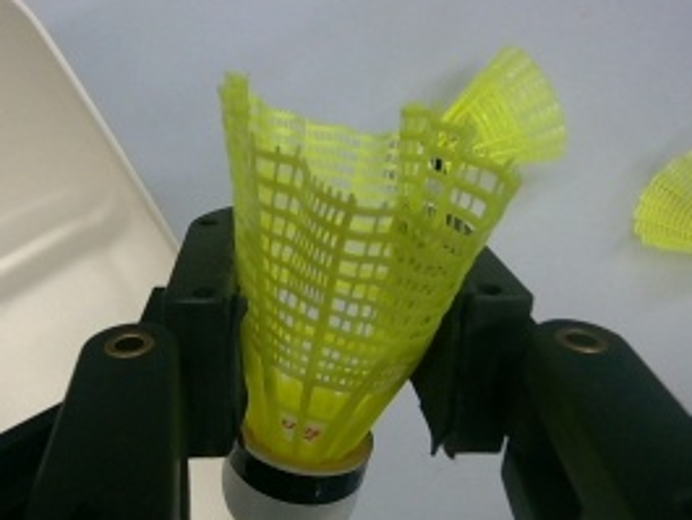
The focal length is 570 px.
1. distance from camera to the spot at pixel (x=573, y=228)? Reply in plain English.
Relative to the camera, the spot at pixel (x=573, y=228) sits at a depth of 338 mm.
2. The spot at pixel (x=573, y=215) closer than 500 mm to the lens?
Yes
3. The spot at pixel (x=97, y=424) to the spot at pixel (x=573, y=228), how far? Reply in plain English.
Straight-line distance, the spot at pixel (x=97, y=424) to the spot at pixel (x=573, y=228): 320 mm.
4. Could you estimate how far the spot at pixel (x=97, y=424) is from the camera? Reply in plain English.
Relative to the camera, the spot at pixel (x=97, y=424) sits at a depth of 60 mm.
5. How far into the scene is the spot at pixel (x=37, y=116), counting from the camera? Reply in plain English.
The spot at pixel (x=37, y=116) sits 221 mm from the camera.
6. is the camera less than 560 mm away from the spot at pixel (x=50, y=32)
Yes
